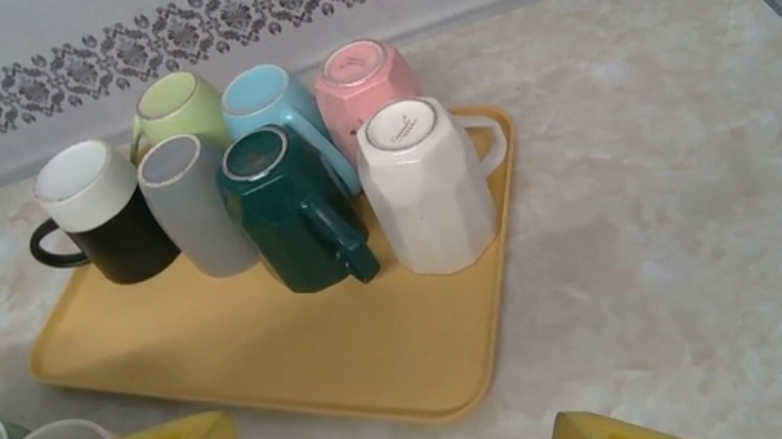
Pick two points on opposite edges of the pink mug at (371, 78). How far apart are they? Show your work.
Physical size ≈ 7.4 cm
Opposite edges: (327, 127), (398, 50)
Size in pixels = √((398 - 327)² + (127 - 50)²) = 105 px
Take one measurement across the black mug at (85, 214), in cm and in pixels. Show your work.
Physical size ≈ 11.6 cm
Opposite edges: (54, 157), (122, 282)
Size in pixels = √((122 - 54)² + (282 - 157)²) = 142 px
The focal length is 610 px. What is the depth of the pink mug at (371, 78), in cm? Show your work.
Depth = focal length × physical size / size in pixels = 610 × 7.4 / 105 = 43.0 cm
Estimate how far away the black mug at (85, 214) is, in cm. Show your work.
Depth = focal length × physical size / size in pixels = 610 × 11.6 / 142 = 49.8 cm
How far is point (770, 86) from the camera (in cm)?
45.1
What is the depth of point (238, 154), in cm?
40.3
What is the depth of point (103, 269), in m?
0.51
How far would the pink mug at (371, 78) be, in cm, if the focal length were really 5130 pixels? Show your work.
Depth = focal length × physical size / size in pixels = 5130 × 7.4 / 105 = 361.5 cm
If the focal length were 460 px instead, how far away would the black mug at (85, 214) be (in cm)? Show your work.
Depth = focal length × physical size / size in pixels = 460 × 11.6 / 142 = 37.6 cm
